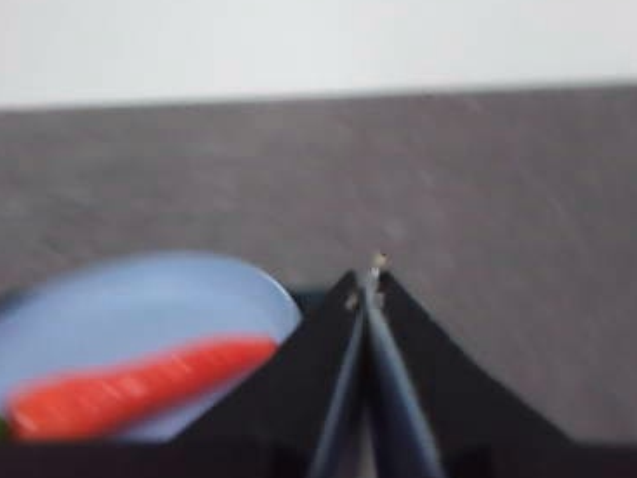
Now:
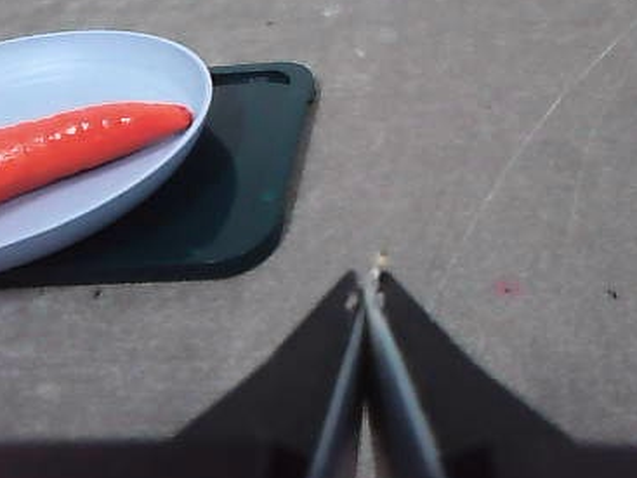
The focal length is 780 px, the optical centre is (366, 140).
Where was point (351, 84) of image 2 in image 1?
hidden
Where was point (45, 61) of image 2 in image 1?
[153, 281]
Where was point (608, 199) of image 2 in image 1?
out of view
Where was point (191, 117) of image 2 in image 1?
hidden
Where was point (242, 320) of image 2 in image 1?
out of view
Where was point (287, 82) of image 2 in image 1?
hidden
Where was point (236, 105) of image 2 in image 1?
hidden
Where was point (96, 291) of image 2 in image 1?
out of view
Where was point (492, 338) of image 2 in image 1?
out of view
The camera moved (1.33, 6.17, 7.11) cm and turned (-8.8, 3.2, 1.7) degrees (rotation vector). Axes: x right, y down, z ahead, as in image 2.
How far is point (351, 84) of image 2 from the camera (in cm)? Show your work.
Match in image 1: hidden, so can't triangulate
Estimated depth ≈ 42.4 cm
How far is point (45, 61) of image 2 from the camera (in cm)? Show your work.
Match in image 1: (153, 281)
Lens distortion: small
Without the rotation = (153, 281) rotated by (8.8, -3.2, -1.7) degrees = (112, 168)
Shift in y = 168 - 61 = 107 px
Pixels from centre = 168 - 140 = 28 px
Depth = (focal length · move down - pixels from centre · move ahead) / shift = (780 · 6.17 - 28 · 7.11) / 107 = (4812.6 - 199.08) / 107 = 4613.52 / 107 = 43.1 cm
